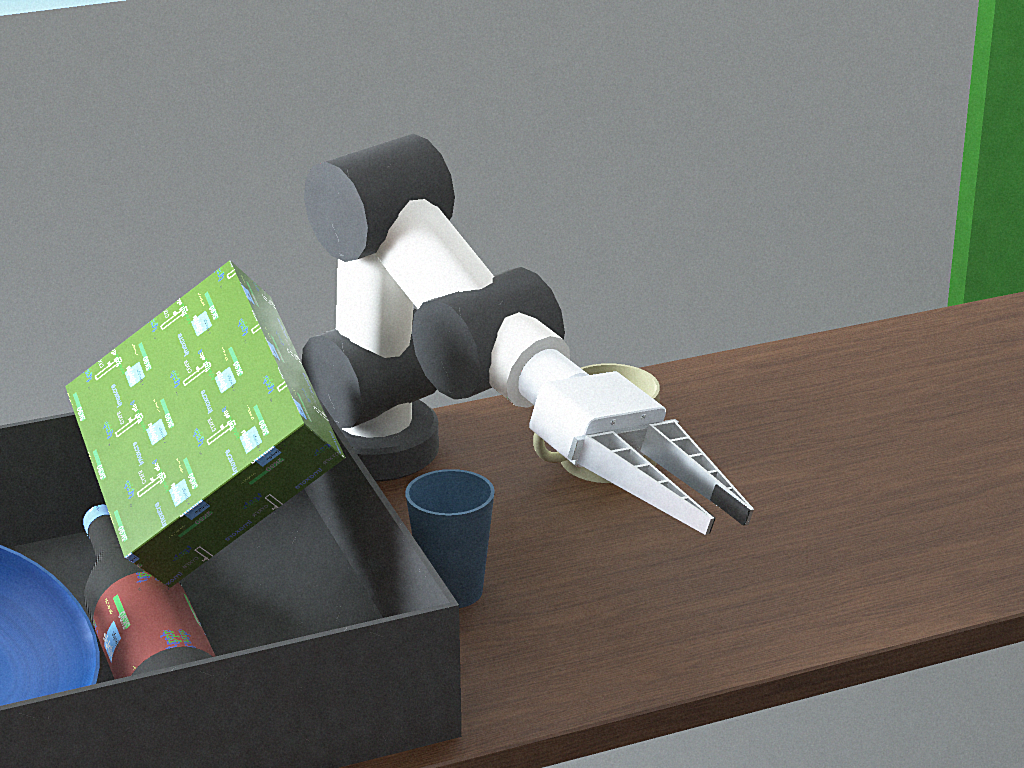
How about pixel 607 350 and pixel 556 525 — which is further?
pixel 607 350

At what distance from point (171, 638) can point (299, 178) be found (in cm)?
350.4

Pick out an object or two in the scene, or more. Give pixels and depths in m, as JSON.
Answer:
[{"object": "box", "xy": [201, 425], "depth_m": 1.620}]

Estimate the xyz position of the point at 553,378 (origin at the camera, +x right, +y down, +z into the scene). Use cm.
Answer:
(3.4, -0.5, 172.1)

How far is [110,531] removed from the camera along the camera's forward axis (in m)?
1.739

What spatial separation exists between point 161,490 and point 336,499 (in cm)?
22.3

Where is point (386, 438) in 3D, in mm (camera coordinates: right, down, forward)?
(-115, 50, 1918)

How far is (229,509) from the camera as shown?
5.244 feet

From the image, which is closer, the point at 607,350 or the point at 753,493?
the point at 753,493

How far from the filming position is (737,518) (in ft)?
5.357

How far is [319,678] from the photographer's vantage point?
150.9 centimetres

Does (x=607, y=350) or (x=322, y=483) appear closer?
(x=322, y=483)

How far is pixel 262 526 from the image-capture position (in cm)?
184.5

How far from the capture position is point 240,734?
4.935 feet

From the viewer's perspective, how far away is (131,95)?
550.0 centimetres

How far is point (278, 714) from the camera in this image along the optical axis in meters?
1.509

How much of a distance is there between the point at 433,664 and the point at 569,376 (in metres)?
0.295

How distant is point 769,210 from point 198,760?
11.389 ft
